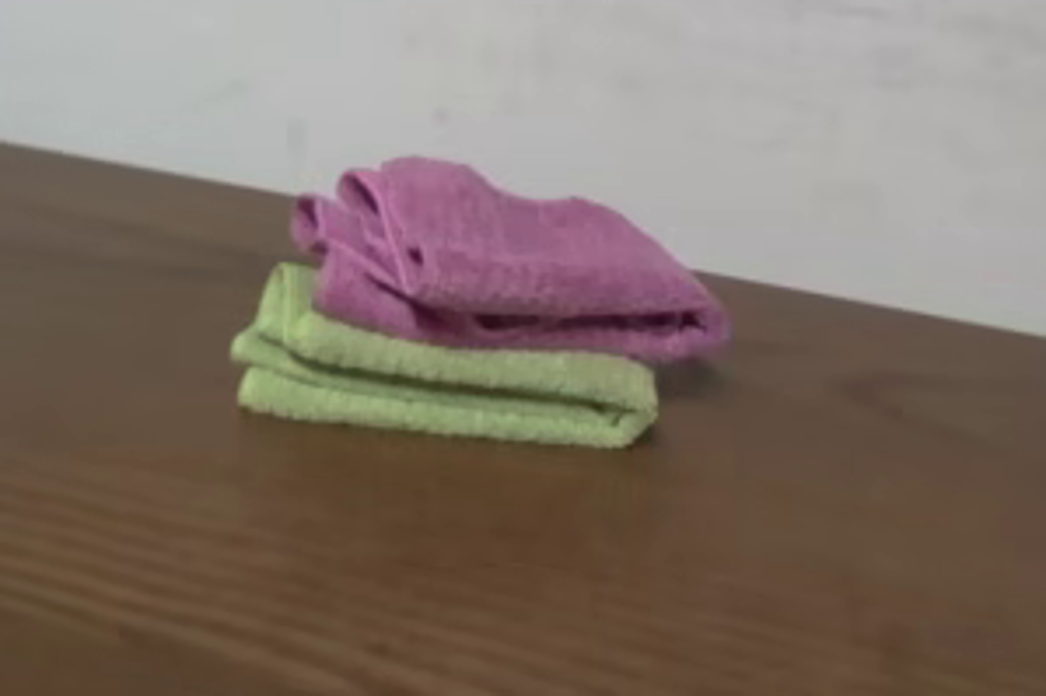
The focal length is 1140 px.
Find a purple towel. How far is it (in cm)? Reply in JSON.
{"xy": [470, 267], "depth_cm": 42.0}
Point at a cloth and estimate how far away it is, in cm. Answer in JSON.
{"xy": [351, 375], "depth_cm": 43.8}
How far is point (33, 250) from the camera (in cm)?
54.7
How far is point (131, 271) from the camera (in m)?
0.54
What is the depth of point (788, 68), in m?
0.60
